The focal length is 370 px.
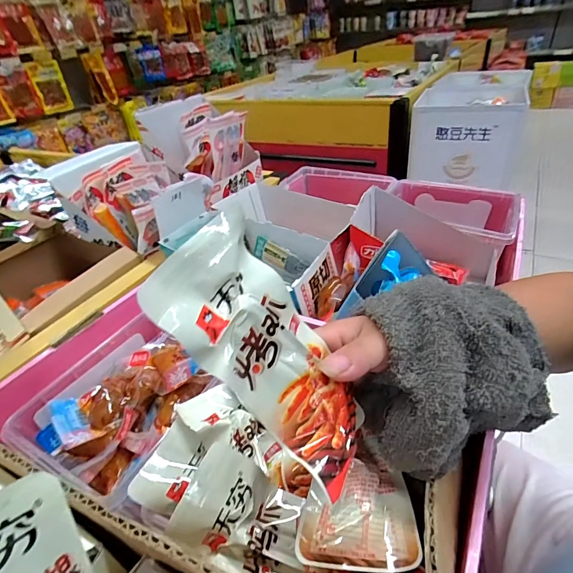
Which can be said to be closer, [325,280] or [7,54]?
[325,280]

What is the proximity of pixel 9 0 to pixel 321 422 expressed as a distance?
2.797 metres

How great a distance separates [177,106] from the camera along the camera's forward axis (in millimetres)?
651

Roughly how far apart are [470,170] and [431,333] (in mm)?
1175

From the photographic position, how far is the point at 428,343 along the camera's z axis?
204mm

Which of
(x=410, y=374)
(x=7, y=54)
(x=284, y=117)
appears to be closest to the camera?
(x=410, y=374)

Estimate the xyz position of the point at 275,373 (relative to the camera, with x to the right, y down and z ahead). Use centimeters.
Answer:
(-0.6, 4.6, 19.2)

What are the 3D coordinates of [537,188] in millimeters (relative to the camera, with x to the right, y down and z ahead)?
(1559, -604, 2258)

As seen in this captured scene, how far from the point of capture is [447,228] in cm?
52.2

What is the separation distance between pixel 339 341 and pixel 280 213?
445 mm

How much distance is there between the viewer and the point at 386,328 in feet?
0.703

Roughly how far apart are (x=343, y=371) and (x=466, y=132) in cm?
115.7

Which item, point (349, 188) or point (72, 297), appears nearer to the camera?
point (72, 297)

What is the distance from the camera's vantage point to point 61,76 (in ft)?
7.373

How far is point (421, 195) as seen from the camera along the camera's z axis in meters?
0.673

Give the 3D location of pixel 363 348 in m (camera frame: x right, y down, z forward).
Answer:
(0.044, 0.036, 0.208)

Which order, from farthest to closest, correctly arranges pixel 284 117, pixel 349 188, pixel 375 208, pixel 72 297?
pixel 284 117
pixel 349 188
pixel 375 208
pixel 72 297

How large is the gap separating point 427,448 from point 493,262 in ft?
1.301

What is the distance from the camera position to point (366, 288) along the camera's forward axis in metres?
0.494

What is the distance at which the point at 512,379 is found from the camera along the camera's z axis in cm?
19.7

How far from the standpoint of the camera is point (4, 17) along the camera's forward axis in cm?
207.1

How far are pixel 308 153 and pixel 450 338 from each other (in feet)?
4.568

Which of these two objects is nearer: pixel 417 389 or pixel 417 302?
pixel 417 389
